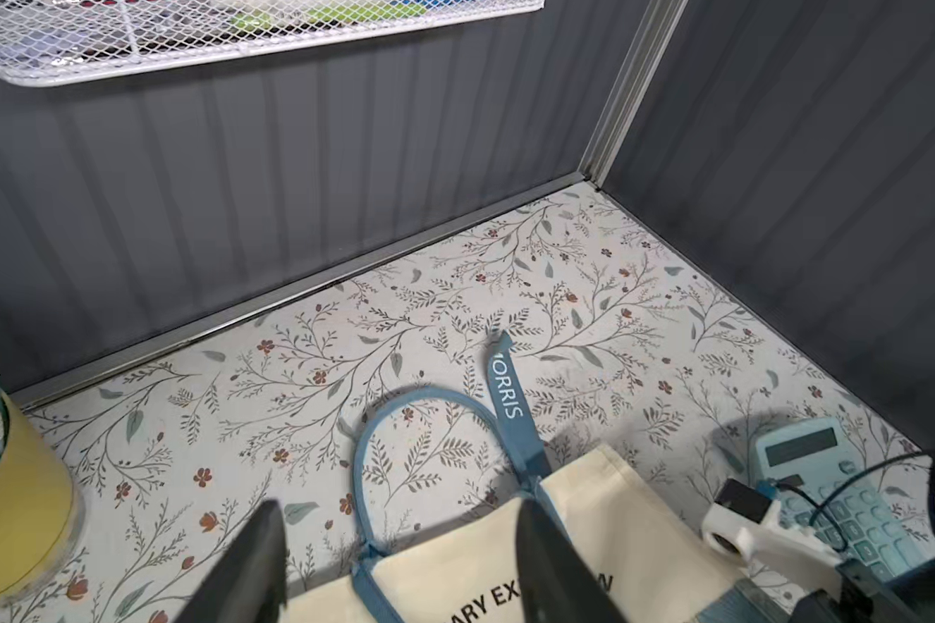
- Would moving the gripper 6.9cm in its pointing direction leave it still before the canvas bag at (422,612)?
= Yes.
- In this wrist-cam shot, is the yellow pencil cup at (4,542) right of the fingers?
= No.
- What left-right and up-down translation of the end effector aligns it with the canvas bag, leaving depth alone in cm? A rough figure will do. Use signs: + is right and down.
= [+2, +35]
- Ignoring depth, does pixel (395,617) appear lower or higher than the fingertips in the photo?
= Lower.
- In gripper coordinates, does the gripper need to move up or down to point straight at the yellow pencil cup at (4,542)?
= down
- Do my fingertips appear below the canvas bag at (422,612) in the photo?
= No.
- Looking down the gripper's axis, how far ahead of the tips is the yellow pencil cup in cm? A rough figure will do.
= 14
